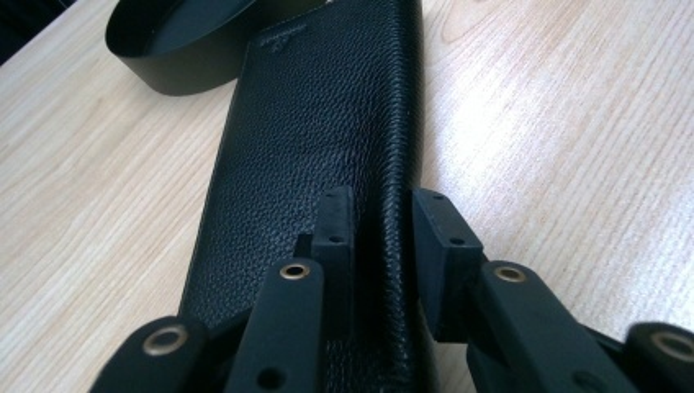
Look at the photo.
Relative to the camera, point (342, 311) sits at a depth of 7.8 centimetres.
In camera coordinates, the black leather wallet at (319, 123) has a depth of 14.1 centimetres.
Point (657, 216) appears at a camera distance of 10.3 centimetres.
